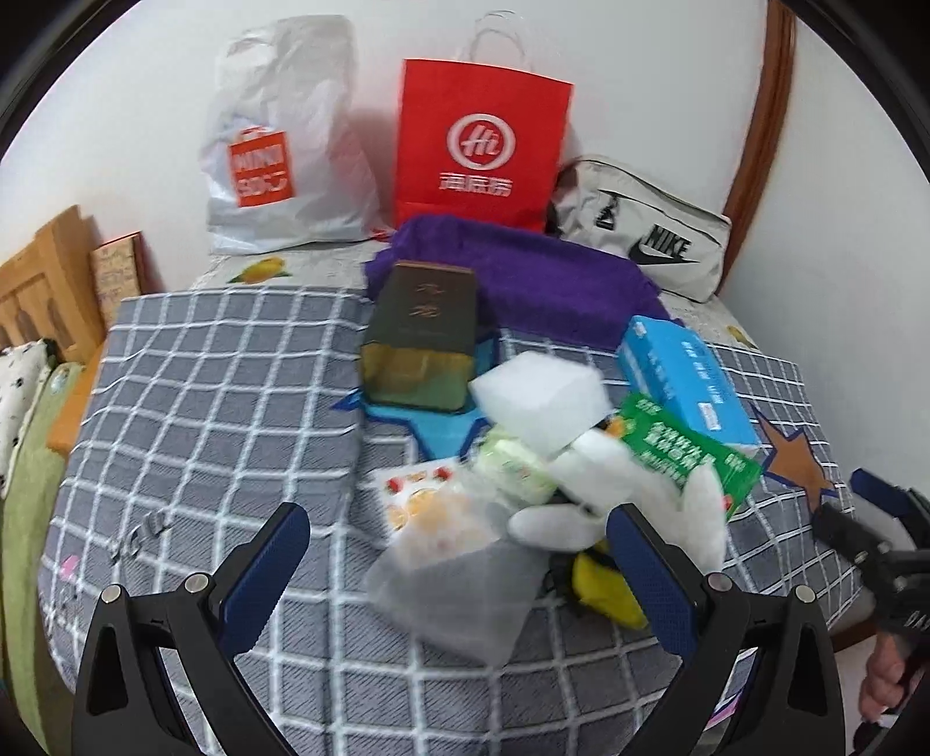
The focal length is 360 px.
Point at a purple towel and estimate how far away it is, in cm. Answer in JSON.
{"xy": [540, 284], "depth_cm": 42.3}
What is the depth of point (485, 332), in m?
0.341
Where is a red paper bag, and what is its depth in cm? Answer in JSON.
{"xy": [479, 140], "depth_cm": 38.4}
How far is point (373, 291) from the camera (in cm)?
31.2
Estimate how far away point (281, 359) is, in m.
0.281
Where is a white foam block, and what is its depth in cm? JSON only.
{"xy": [544, 400], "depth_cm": 18.4}
